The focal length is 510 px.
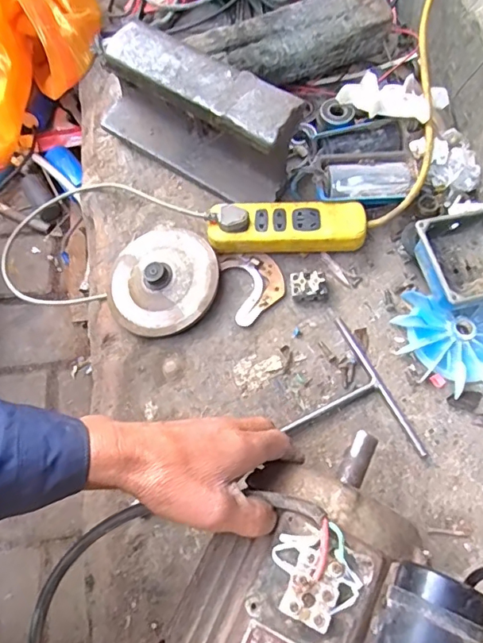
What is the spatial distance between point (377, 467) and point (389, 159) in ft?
1.23

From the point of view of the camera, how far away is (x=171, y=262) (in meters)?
0.63

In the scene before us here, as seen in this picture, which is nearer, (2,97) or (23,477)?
(23,477)

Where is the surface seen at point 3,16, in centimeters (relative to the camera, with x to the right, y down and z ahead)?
(-35.3, -45.3, 75.1)

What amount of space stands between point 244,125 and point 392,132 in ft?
0.70

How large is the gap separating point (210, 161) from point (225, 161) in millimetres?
21

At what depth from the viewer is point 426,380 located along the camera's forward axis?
570 millimetres

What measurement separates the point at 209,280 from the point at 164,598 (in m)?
0.35

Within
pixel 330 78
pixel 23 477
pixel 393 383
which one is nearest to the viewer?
pixel 23 477

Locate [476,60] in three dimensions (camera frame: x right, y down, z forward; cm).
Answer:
(28.1, -31.2, 60.6)

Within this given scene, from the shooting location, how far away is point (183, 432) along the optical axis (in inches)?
13.61

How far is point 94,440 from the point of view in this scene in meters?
0.32

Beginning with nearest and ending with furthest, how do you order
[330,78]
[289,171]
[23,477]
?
[23,477]
[289,171]
[330,78]

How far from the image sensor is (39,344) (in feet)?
2.65

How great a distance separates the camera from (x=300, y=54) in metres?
0.68

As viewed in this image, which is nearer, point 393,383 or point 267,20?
point 393,383

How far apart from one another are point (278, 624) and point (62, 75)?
0.83m

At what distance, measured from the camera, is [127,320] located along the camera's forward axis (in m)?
0.63

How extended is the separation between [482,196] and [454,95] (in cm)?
13.5

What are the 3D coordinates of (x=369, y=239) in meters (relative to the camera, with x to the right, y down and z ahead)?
(0.163, -0.105, 0.648)

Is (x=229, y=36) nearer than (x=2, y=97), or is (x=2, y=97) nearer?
(x=229, y=36)

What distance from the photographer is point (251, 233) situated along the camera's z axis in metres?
0.62

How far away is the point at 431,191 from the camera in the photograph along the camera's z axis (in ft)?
2.14
